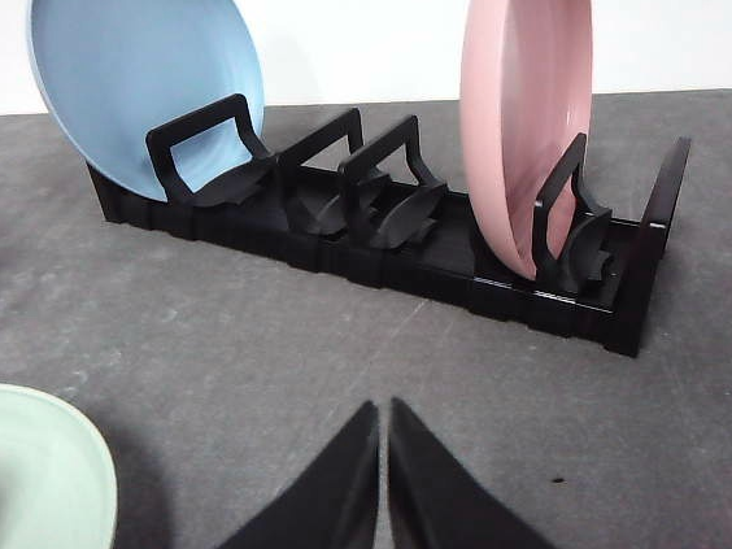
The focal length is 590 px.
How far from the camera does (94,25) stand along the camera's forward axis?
42.0cm

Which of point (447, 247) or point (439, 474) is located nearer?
point (439, 474)

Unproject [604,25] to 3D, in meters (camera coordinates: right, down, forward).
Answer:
(0.260, -0.272, 0.640)

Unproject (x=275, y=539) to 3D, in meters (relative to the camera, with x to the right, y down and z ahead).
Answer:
(-0.011, 0.033, 0.074)

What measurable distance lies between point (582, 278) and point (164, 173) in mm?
298

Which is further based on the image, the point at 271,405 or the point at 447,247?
the point at 447,247

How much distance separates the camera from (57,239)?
1.499 feet

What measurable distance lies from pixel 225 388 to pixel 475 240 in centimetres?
15.8

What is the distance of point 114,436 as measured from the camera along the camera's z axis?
284 millimetres

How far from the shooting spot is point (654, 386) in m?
0.289

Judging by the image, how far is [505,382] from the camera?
11.71 inches

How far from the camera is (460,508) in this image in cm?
8.1

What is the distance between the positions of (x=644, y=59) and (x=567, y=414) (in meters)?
0.534

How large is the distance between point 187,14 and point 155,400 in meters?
0.329

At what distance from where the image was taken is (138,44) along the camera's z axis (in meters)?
0.452

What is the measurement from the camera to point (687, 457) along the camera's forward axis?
25.2 centimetres

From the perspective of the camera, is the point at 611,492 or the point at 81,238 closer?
the point at 611,492

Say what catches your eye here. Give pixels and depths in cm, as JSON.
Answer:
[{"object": "blue plate", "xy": [138, 60], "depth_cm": 45.2}, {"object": "black rack", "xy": [383, 247], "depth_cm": 37.1}, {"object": "pink plate", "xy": [526, 99], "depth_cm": 36.3}]
